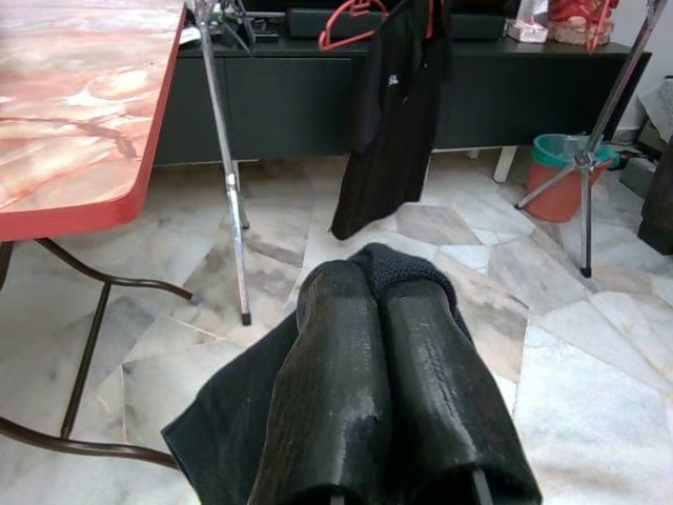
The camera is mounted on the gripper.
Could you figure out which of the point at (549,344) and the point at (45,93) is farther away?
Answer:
The point at (549,344) is further away.
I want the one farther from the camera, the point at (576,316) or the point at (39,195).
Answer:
The point at (576,316) is more distant.
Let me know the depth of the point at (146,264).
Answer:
It's about 49.6 inches away.
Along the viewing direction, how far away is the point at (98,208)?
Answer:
Its depth is about 9.5 inches.
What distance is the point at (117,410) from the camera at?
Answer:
I'd estimate 35.5 inches.
